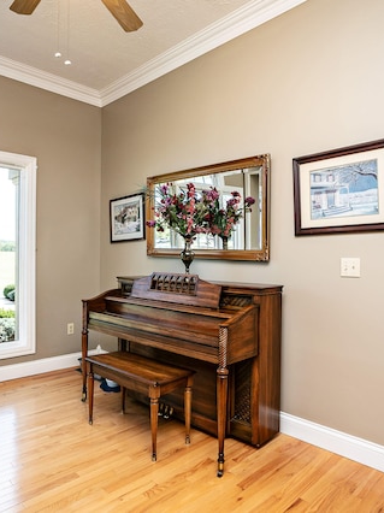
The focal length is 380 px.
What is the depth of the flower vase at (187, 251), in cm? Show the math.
Edge pixels: (191, 236), (185, 272)
Real size ~ 28.9 cm
Apparent size = sqrt((191 - 185)**2 + (272 - 236)**2) = 36 px
Depth = focal length * real size / apparent size = 380 * 28.9 / 36 = 305.1 cm
